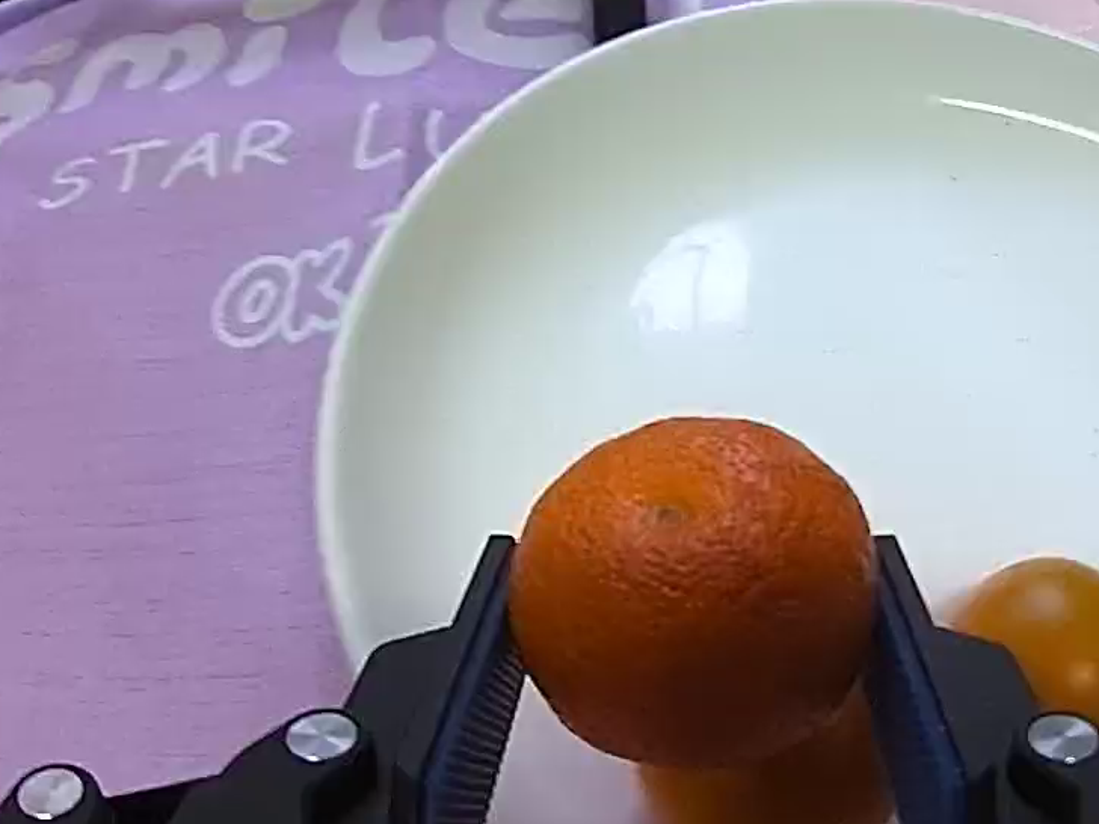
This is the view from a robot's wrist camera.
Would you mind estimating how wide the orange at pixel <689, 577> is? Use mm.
41
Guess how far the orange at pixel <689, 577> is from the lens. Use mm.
94
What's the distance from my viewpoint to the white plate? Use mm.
224
